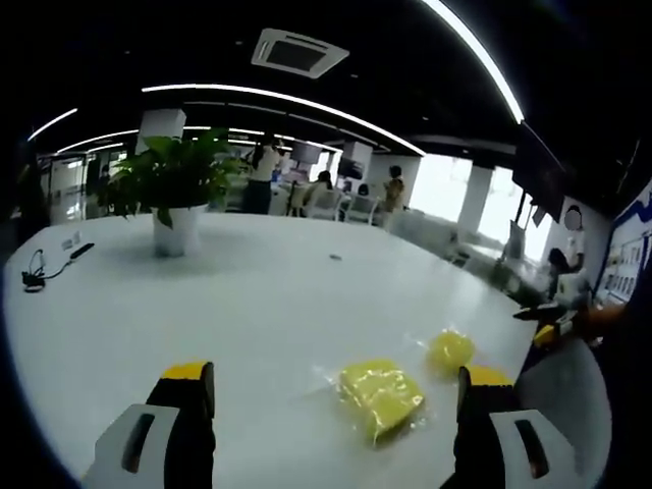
- Figure out whether the smaller block seen at (x=449, y=348) or point (x=380, y=394) is nearer the camera. Tell me briefly.
- Going with point (x=380, y=394).
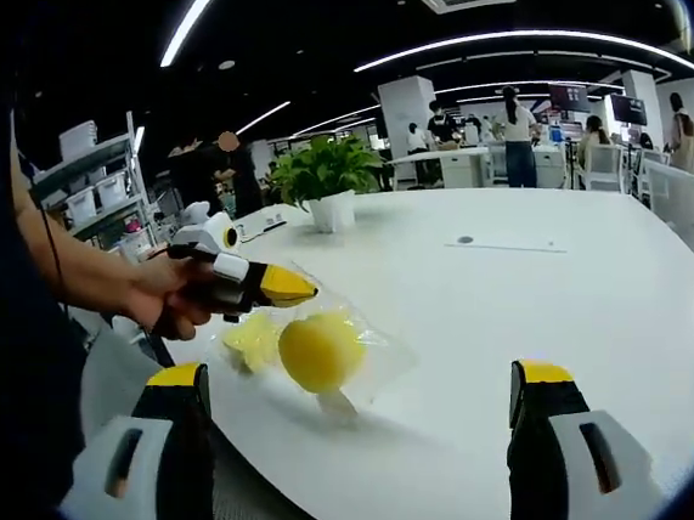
- Figure out whether the white table seen at (x=553, y=320) or point (x=184, y=348) is nearer the camera. Tell me briefly.
- Going with the white table seen at (x=553, y=320).
